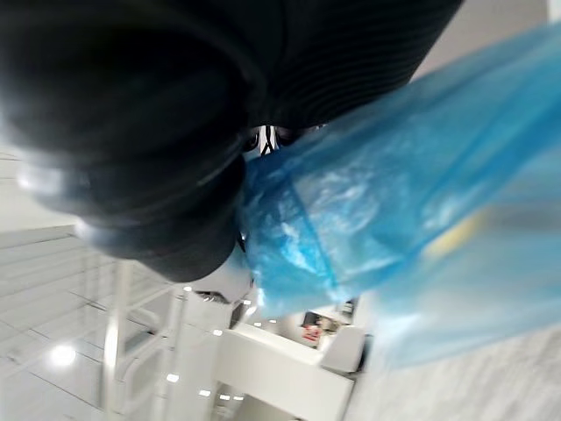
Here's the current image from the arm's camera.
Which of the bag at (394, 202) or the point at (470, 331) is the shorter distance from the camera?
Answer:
I'd say the bag at (394, 202).
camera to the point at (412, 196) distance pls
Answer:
Approximately 8.3 cm.
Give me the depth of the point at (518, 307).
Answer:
It's 11.7 cm away.
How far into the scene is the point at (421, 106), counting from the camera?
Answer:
The point at (421, 106) sits about 8.0 cm away.
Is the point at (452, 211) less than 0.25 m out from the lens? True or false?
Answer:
true
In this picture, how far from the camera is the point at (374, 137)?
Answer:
About 8.1 cm from the camera.
